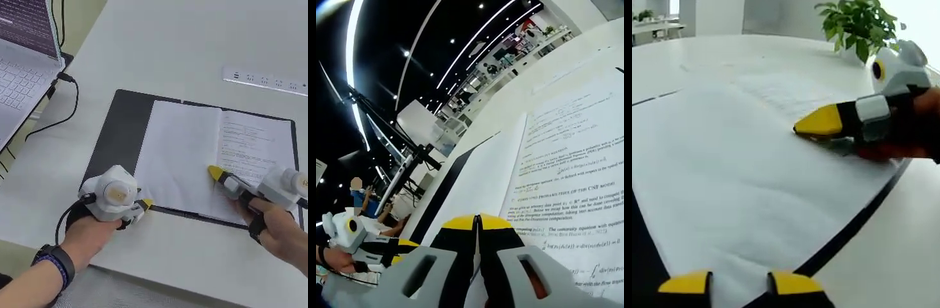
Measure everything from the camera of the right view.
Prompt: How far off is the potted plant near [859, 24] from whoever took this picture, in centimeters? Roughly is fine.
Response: 72

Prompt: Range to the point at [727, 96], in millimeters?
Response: 297

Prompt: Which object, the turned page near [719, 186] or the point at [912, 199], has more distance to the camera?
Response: point at [912, 199]

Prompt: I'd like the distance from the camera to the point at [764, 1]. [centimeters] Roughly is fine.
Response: 274

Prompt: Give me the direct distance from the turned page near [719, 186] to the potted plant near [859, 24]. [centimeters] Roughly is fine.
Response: 87

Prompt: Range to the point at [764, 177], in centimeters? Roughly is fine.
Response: 18

